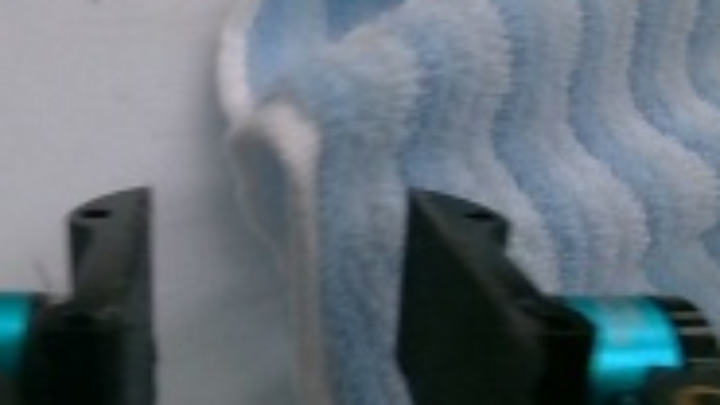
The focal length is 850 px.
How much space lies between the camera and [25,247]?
128 millimetres

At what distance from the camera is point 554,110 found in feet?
0.457

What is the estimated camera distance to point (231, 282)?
0.137 metres

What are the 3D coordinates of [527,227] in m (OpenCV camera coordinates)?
(0.023, 0.004, 0.129)

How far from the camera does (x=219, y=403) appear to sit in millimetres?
123

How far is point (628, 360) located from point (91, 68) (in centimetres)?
11.5

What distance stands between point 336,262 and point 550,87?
0.052 m

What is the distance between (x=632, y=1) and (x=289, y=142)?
0.237ft

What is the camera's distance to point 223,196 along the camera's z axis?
0.487 feet

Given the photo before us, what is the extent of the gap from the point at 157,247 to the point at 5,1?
6.6 centimetres

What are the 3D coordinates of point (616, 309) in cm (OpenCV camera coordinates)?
(2.3, 1.0, 8.4)

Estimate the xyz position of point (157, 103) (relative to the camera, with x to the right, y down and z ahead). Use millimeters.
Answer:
(-39, -19, 158)

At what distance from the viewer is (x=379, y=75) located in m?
0.111

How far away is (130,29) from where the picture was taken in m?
0.169

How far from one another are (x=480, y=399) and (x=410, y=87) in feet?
0.152

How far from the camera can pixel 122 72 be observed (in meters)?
0.160

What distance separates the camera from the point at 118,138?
0.149 meters
